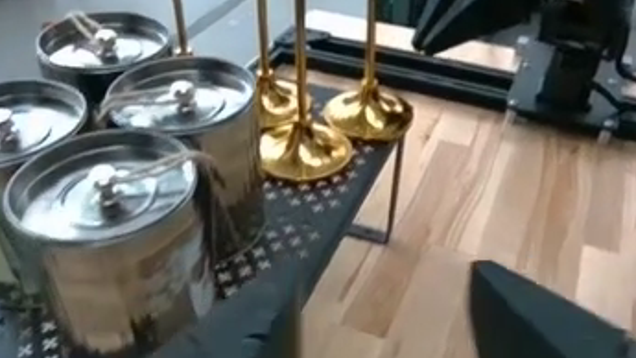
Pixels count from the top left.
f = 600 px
1. Give me the depth of the spot at pixel (x=493, y=355). Round it.
Its depth is about 9 cm.
2. Assess if the spot at pixel (x=511, y=301) is at a larger distance from the camera than the spot at pixel (x=120, y=190). Yes or no?
no
3. the camera and the spot at pixel (x=417, y=189) more than 30 cm apart? Yes or no?
yes
